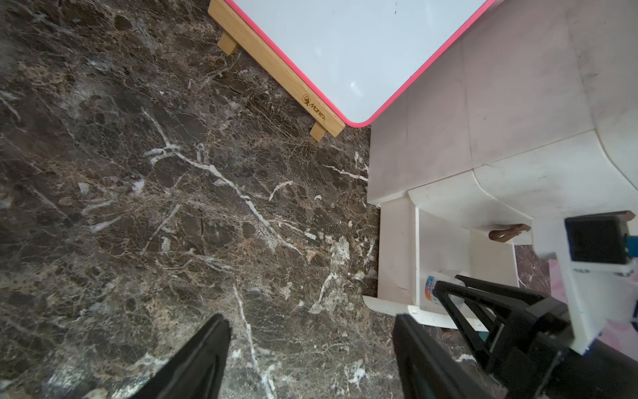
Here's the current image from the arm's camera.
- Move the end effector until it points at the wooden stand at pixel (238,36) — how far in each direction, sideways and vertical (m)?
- Left by 0.082 metres, then up by 0.127 metres
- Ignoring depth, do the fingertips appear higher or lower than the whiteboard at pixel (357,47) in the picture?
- Lower
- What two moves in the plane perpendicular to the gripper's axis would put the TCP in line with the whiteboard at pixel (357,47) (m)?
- Right by 0.051 metres, then up by 0.116 metres
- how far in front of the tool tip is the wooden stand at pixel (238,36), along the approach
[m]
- About 0.236 metres
